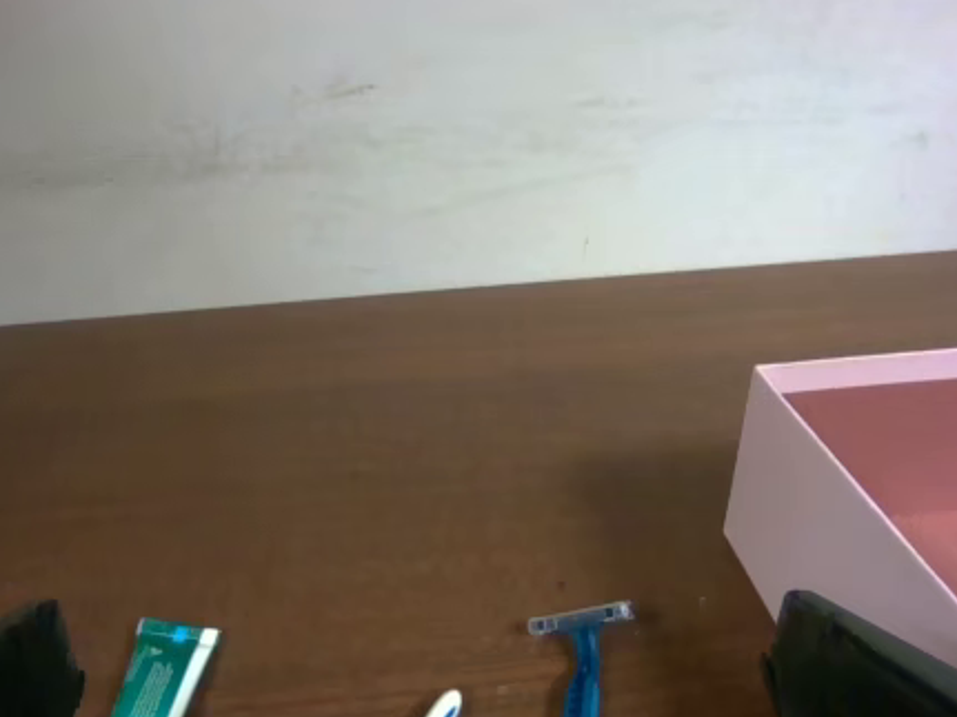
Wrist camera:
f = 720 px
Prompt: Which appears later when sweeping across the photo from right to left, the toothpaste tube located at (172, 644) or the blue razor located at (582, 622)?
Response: the toothpaste tube

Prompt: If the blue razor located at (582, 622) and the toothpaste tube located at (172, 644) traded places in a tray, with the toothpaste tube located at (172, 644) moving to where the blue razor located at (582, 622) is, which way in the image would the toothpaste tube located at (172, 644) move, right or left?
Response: right

